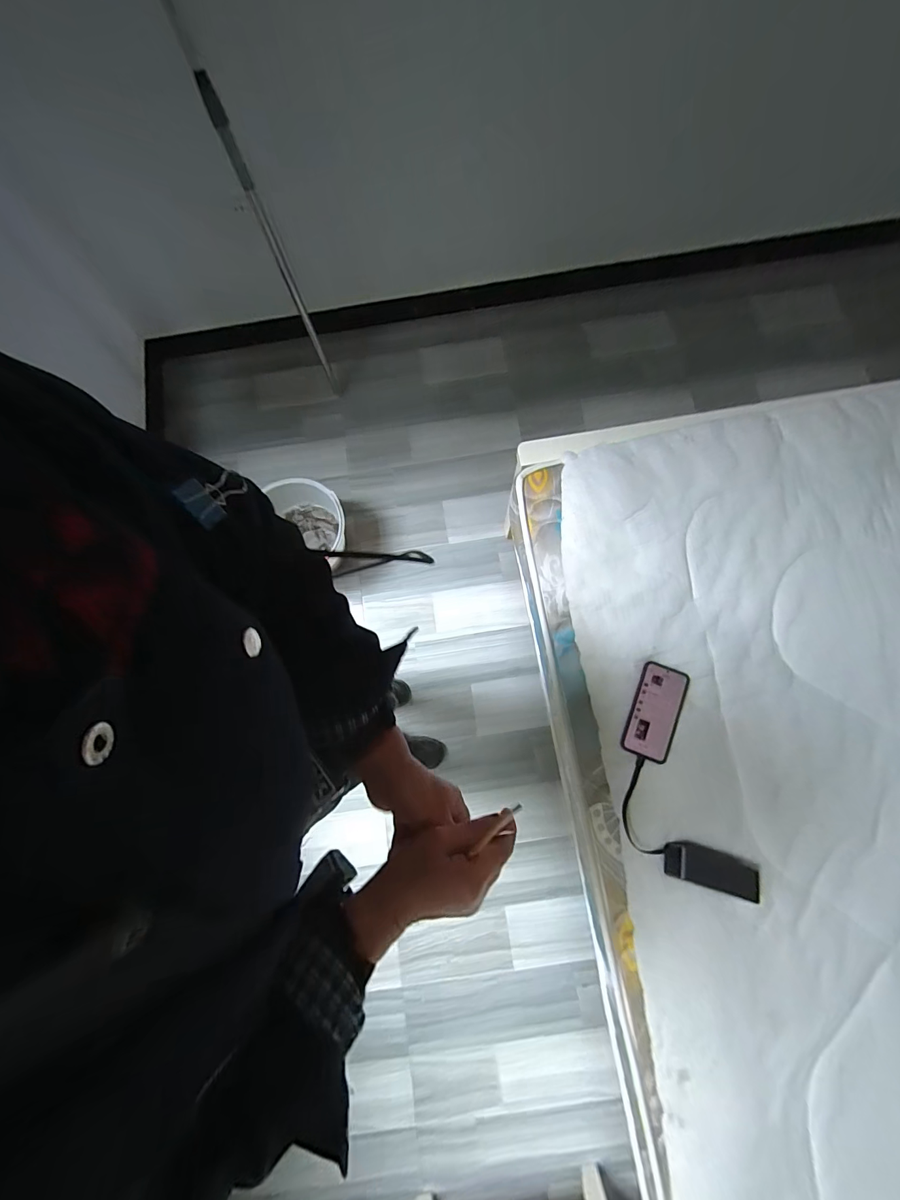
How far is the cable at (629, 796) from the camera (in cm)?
70.5
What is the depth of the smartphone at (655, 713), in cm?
72.7
